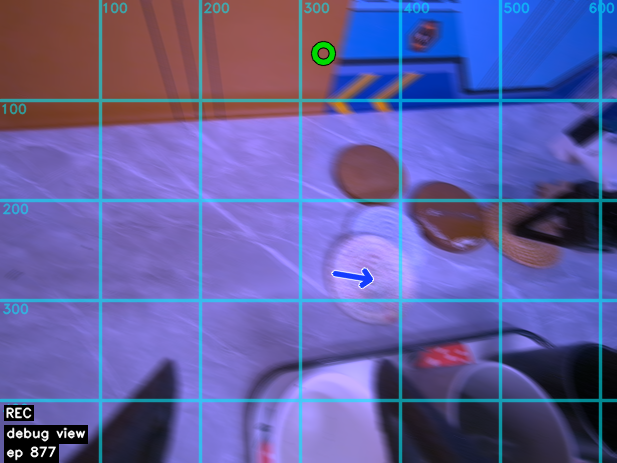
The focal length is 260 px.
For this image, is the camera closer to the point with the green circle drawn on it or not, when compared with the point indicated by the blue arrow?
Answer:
No.
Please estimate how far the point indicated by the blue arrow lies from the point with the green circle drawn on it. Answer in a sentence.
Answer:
Going straight from the point indicated by the blue arrow to the point with the green circle drawn on it covers 33.5 cm.
